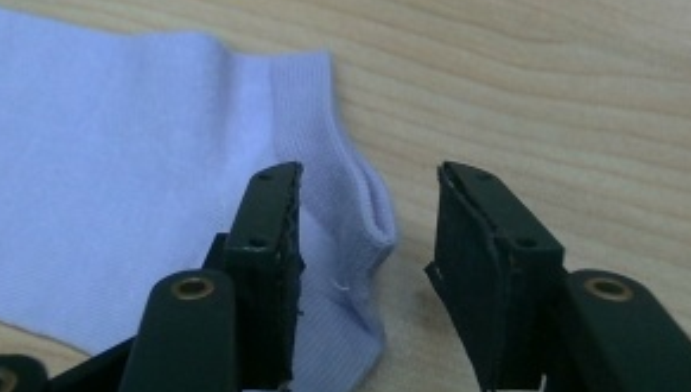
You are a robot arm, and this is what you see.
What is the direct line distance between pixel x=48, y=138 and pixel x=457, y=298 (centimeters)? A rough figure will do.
I'd say 11 cm.

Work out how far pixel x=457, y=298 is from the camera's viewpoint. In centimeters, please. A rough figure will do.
Looks like 9 cm.

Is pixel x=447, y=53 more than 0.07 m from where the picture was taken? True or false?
True.

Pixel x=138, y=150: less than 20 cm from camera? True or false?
True.

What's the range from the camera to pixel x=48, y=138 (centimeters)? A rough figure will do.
Estimated at 13 cm.

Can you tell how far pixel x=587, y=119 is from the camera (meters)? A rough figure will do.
I'd say 0.14 m.

